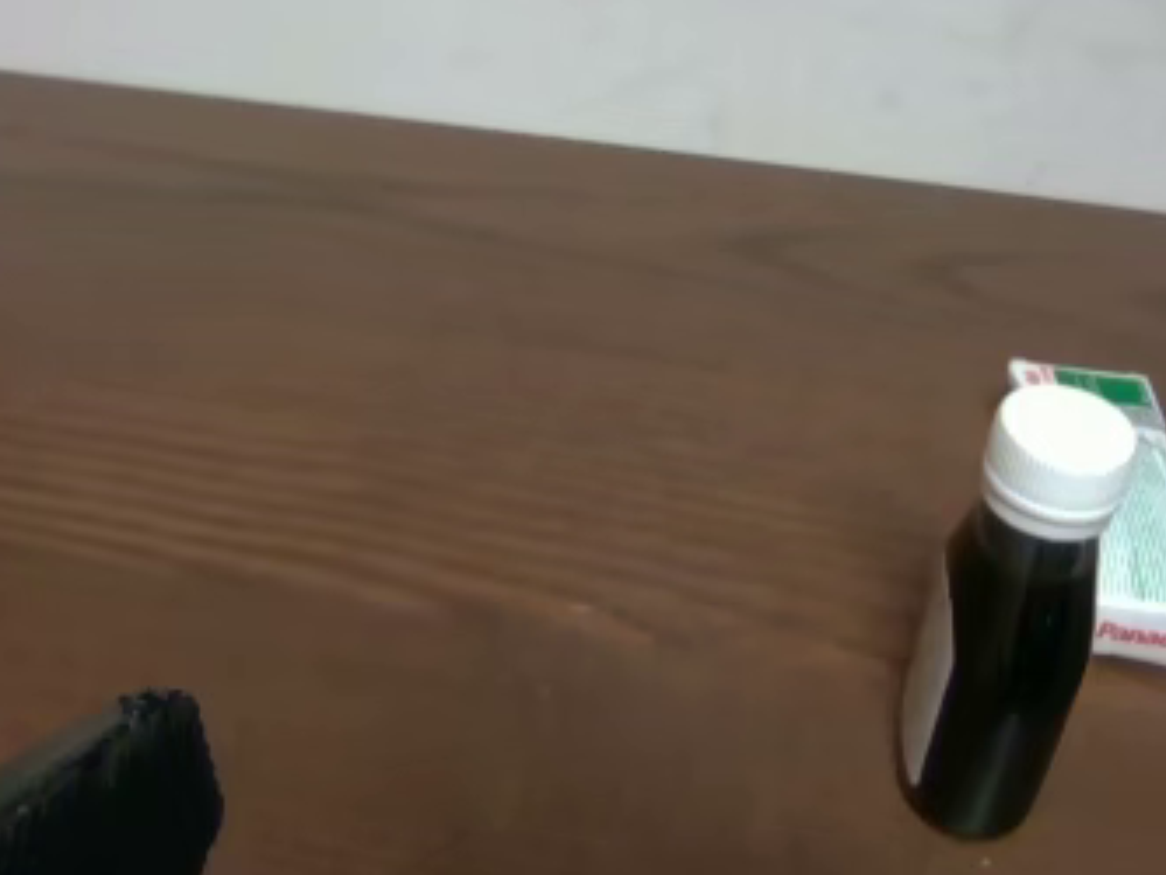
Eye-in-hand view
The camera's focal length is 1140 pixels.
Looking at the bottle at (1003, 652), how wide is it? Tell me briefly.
35 mm or so.
